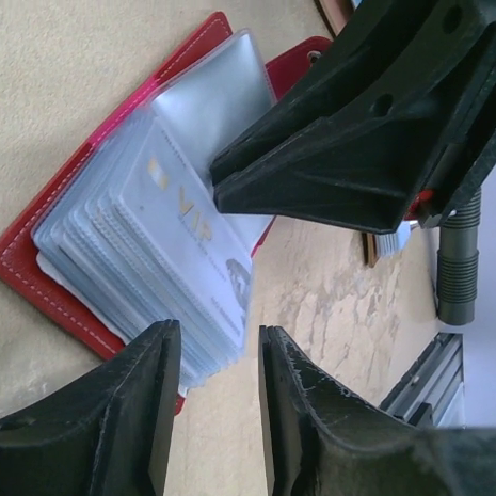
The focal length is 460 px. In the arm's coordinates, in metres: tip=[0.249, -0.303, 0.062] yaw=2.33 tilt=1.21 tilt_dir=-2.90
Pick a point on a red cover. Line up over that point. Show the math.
Red cover: pixel (11, 255)
Where the gripper would land: (113, 327)
Gap right in the picture ≈ -0.046 m
Gap up in the picture ≈ 0.024 m
Picture right, in the arm's axes = (cos(yaw), sin(yaw)) = (cos(2.33), sin(2.33)) = (-0.688, 0.725)
Picture up, in the arm's axes = (-sin(yaw), cos(yaw)) = (-0.725, -0.688)
Move = gap right × picture right + gap up × picture up = -0.046 × (-0.688, 0.725) + 0.024 × (-0.725, -0.688) = (0.014, -0.050) m
Goal = tip + move = (0.249, -0.303) + (0.014, -0.050) = (0.263, -0.353) m
Distance to move = √(0.014² + (-0.050)²) = 0.052 m
Lined up already (within 0.02 m)? 0.052 ≥ 0.02, so no
